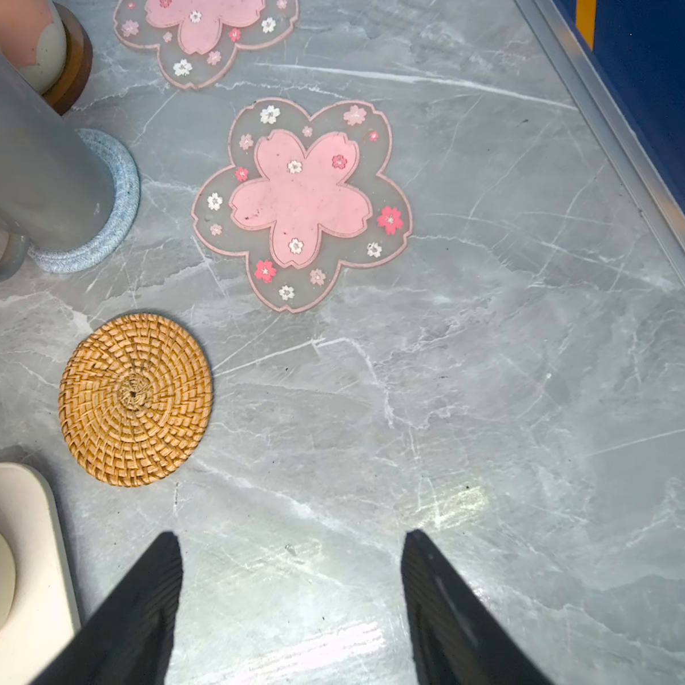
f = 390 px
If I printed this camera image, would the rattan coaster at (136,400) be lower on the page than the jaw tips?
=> No.
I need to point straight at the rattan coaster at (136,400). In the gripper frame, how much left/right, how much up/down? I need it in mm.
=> In gripper coordinates, pointing the fingers straight at the rattan coaster at (136,400) calls for a shift of 101 mm left and 68 mm down.
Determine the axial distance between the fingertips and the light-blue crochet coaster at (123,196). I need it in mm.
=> Still 237 mm.
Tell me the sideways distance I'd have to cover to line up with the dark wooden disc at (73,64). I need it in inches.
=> Approximately 6.7 in left.
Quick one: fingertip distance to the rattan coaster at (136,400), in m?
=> About 0.194 m from the rattan coaster at (136,400).
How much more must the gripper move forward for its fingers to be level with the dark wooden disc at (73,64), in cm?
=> The dark wooden disc at (73,64) is 30.6 cm ahead.
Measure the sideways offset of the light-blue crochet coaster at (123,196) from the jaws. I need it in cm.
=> About 12.0 cm left.
